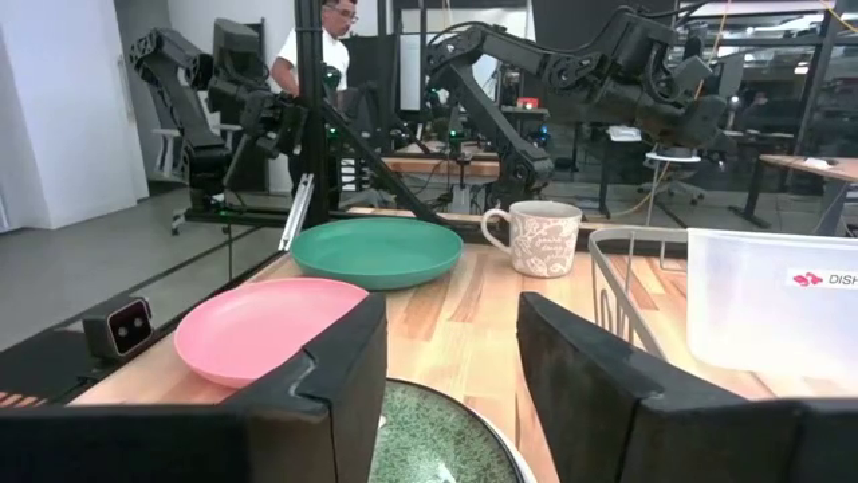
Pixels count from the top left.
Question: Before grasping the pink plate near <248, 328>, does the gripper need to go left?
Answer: Yes.

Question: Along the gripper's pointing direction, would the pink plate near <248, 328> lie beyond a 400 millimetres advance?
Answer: No.

